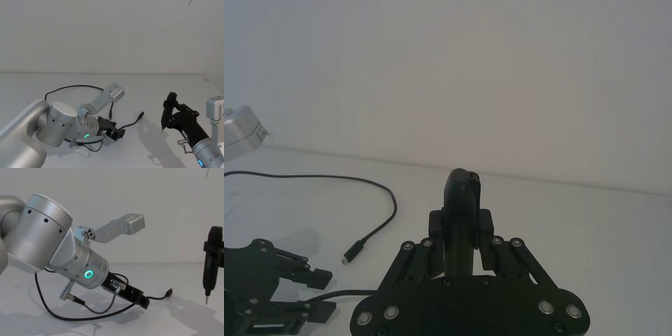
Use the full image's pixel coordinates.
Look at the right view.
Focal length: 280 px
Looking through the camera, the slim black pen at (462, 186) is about 152 millimeters away.
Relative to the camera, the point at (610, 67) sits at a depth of 438 millimeters.
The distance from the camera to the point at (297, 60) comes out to 552 millimeters.
